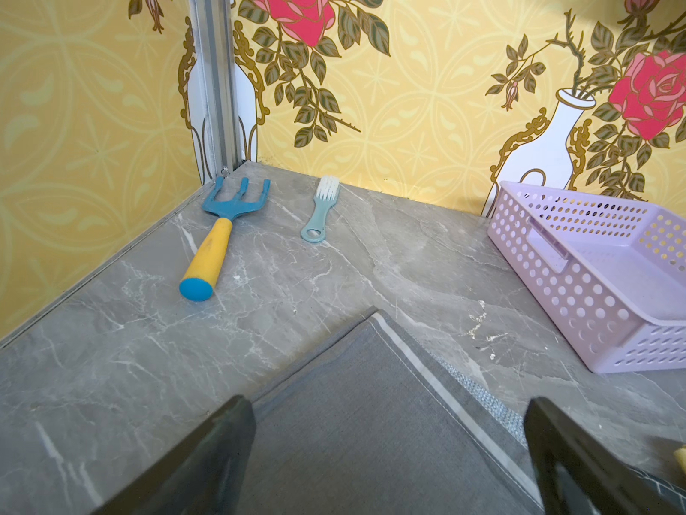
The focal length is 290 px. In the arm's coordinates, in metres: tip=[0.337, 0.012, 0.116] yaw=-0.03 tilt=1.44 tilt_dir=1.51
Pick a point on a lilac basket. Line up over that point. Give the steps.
Lilac basket: at (639, 338)
Spot straight below the gripper: below the image
Error right in the image: about 0.236 m
Error up in the image: about 0.113 m
Image right, in the arm's axes = (cos(yaw), sin(yaw)) = (cos(-0.03), sin(-0.03)) = (1.000, -0.030)
Image up, in the arm's axes = (-sin(yaw), cos(yaw)) = (0.030, 1.000)
Move = error right * image right + error up * image up = 0.236 * (1.000, -0.030) + 0.113 * (0.030, 1.000) = (0.239, 0.106) m
Target = tip + move = (0.337, 0.012) + (0.239, 0.106) = (0.576, 0.118) m
Length of the move = sqrt(0.239^2 + 0.106^2) = 0.261 m
Lined up to begin with (within 0.02 m)? 0.261 >= 0.02, so no
